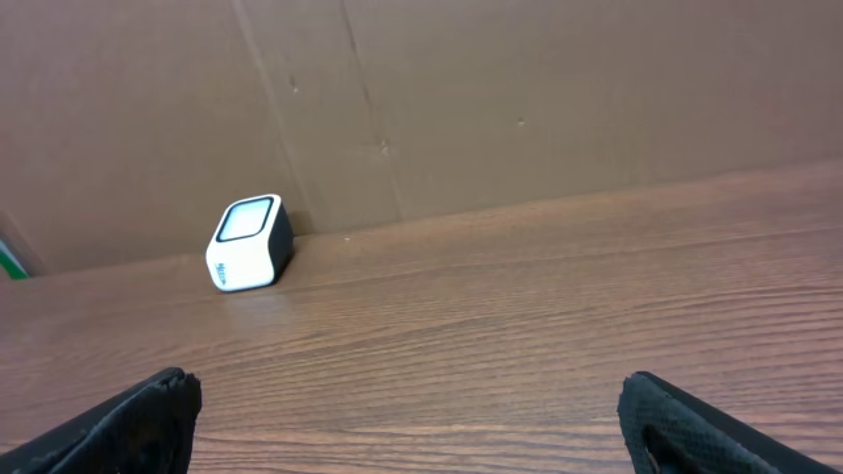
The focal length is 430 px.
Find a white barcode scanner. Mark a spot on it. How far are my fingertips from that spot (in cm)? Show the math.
Where the fingertips would meet: at (416, 391), depth ≈ 9.5 cm
White barcode scanner: at (250, 248), depth ≈ 54.9 cm
Forward = object depth - fingertip depth = 54.9 - 9.5 = 45.4 cm
Right of the fingertips ≈ -21.5 cm
Down from the fingertips ≈ -1.8 cm
Total distance = sqrt(forward^2 + right^2 + down^2) = sqrt(45.4^2 + (-21.5)^2 + (-1.8)^2) = 50.3 cm
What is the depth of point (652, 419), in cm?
8.4
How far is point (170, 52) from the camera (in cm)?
60.1
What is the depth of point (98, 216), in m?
0.771
